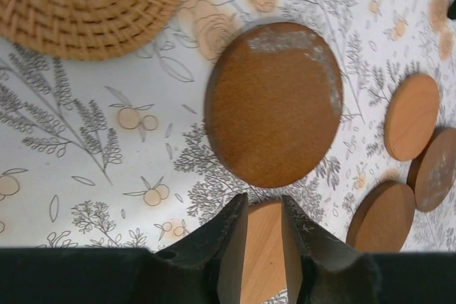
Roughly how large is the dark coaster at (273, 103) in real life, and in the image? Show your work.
Real size: about 10.6 cm
Edge pixels: (273, 22), (273, 187)
Size in the image = 187 - 22 = 165 px
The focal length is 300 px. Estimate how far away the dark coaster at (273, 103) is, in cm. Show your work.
Depth = focal length * real size / size in the image = 300 * 10.6 / 165 = 19.3 cm
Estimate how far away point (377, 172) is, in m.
0.301
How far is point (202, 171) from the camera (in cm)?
18.6
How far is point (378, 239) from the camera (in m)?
0.318
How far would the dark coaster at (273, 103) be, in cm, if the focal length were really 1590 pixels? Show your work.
Depth = focal length * real size / size in the image = 1590 * 10.6 / 165 = 102.1 cm
